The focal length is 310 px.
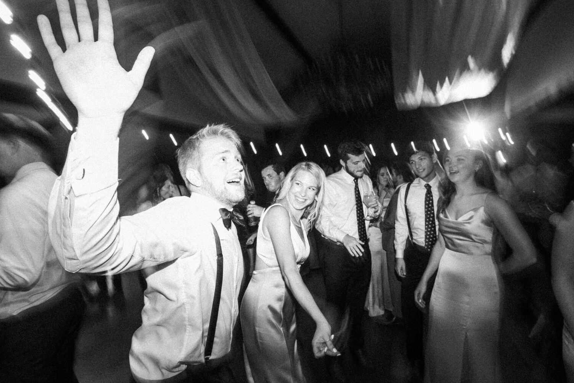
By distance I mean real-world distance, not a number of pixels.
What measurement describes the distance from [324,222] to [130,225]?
234 cm

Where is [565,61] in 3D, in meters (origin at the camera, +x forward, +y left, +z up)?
(4.16, -3.75, 1.75)

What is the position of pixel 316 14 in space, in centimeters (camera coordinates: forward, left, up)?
(591, -56, 340)

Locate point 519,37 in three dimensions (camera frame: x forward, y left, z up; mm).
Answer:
(4906, -3690, 2451)

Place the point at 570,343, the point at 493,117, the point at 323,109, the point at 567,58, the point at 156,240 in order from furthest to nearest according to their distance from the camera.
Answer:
the point at 323,109
the point at 493,117
the point at 567,58
the point at 570,343
the point at 156,240

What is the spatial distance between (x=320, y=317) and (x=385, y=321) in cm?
242

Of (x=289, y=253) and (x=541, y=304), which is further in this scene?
(x=541, y=304)

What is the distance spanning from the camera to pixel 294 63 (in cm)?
816

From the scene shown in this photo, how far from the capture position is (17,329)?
5.22 ft

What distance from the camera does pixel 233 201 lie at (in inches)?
51.4

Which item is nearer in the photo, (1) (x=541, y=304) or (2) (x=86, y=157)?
(2) (x=86, y=157)

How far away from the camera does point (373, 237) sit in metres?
3.90

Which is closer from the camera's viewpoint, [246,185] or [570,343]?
[570,343]

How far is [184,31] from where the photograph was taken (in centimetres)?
495

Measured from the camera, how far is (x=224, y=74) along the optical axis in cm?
651

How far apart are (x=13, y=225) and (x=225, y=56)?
17.7 ft

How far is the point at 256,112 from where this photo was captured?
9.53 m

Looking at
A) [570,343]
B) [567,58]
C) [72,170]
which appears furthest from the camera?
[567,58]

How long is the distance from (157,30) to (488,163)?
186 inches

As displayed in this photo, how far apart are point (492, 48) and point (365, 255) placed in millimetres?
4430

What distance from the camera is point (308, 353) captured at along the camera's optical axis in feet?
9.63

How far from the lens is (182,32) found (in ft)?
16.2

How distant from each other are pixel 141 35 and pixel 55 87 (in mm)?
1456
